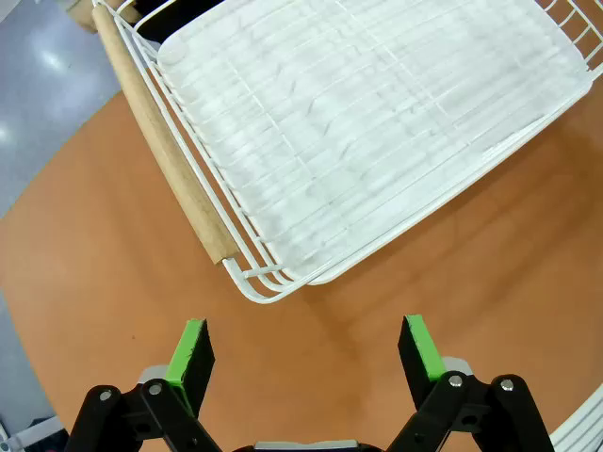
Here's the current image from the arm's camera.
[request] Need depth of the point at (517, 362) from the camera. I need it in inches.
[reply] 10.2
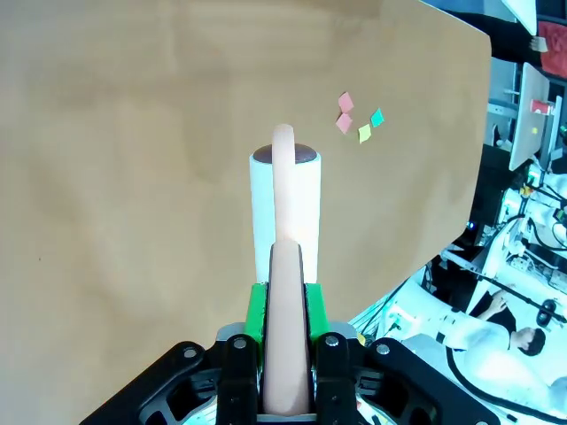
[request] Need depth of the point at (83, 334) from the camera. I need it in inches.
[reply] 10.9
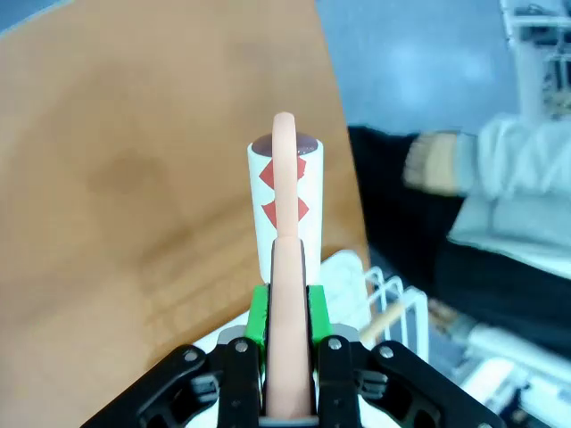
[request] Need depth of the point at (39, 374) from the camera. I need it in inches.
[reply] 9.9
